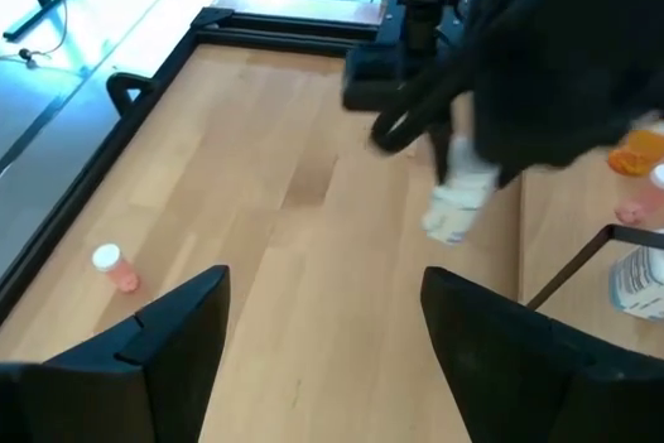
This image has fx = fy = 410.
What left-right shift would put the TCP in line with the bottle located at x=462, y=197? Use millimeters. -> Around 117 millimeters to the right.
What's the along-axis gap between the gripper tips and the bottle located at x=462, y=197? Use millimeters. -> Approximately 190 millimeters.
